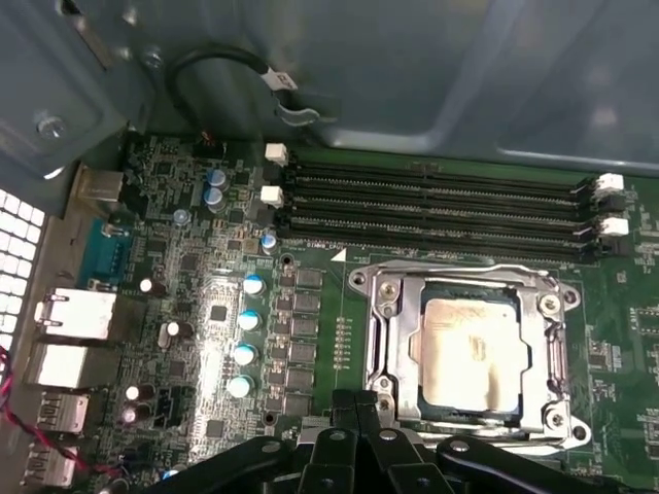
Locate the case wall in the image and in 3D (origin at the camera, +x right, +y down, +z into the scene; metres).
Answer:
(412, 72), at (0.031, -0.065, 0.148)

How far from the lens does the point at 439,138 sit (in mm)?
186

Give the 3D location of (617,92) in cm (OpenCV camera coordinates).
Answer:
(10.4, -5.7, 14.5)

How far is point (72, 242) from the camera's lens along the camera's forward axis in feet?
0.52

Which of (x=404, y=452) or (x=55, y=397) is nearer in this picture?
(x=404, y=452)

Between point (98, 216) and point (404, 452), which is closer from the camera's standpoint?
point (404, 452)

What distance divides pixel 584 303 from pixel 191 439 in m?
0.18

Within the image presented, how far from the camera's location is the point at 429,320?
16.9 centimetres

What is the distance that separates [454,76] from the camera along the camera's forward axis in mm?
147

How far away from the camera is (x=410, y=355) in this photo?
16.6cm

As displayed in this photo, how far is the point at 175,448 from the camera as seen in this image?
0.525 ft

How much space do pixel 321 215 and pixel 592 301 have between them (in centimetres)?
12.6

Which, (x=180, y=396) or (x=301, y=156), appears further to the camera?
(x=301, y=156)

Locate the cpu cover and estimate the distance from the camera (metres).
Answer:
(404, 341), 0.168 metres

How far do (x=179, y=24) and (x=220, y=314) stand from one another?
109 mm

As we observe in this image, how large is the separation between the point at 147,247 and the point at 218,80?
0.08 m

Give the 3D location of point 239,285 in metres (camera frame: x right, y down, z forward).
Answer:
(-0.038, 0.015, 0.177)

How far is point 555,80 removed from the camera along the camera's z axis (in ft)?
0.47

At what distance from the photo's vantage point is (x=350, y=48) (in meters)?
0.14
